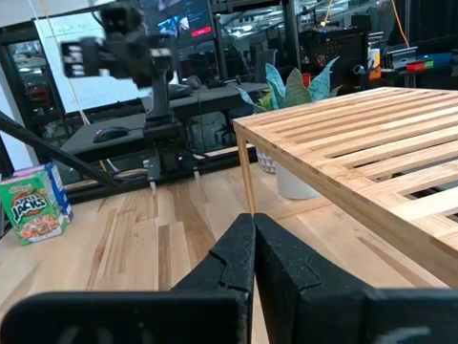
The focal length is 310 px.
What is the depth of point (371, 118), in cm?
32.5
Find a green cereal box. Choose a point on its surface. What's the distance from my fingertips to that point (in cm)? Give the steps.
Where the fingertips would meet: at (256, 224), depth ≈ 10.9 cm
Green cereal box: at (32, 208), depth ≈ 57.0 cm
Ahead = object depth - fingertip depth = 57.0 - 10.9 = 46.1 cm
Right of the fingertips ≈ -37.0 cm
Down from the fingertips ≈ 5.0 cm
Straight-line distance = √(ahead² + right² + down²) = √(46.1² + (-37.0)² + 5.0²) = 59.3 cm
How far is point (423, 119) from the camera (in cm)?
28.7
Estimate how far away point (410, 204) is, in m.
0.155
